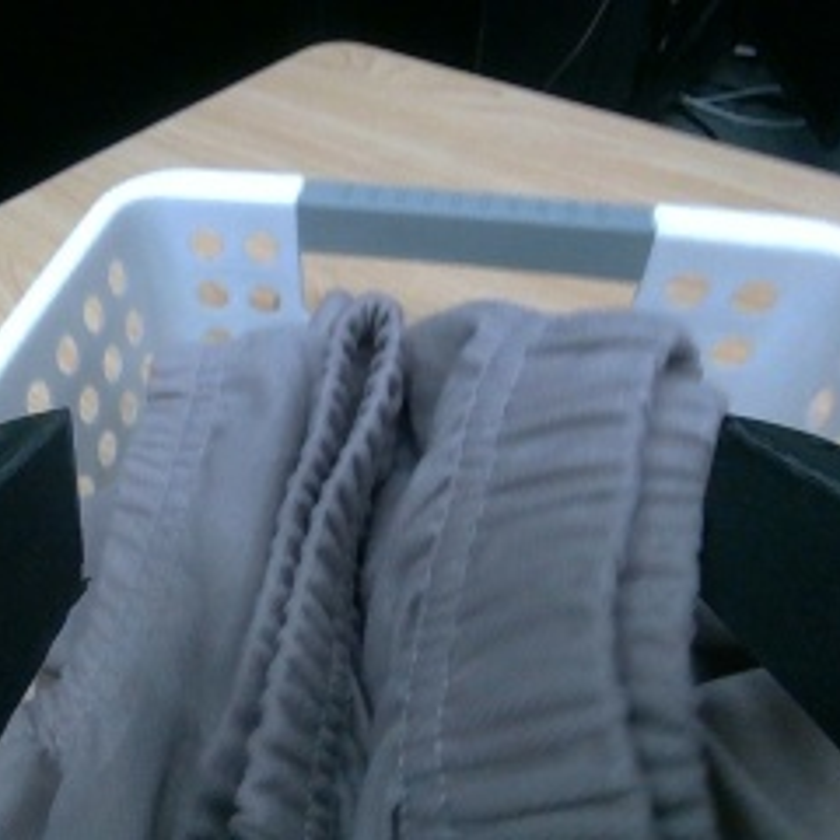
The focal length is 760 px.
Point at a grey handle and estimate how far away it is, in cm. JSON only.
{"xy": [505, 232], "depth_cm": 17.0}
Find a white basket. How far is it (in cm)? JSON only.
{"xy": [803, 306], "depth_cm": 16.2}
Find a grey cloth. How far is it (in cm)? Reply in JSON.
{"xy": [369, 446], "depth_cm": 10.3}
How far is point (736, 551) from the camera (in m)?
0.085
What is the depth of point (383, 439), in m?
0.106
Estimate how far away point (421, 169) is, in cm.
33.1
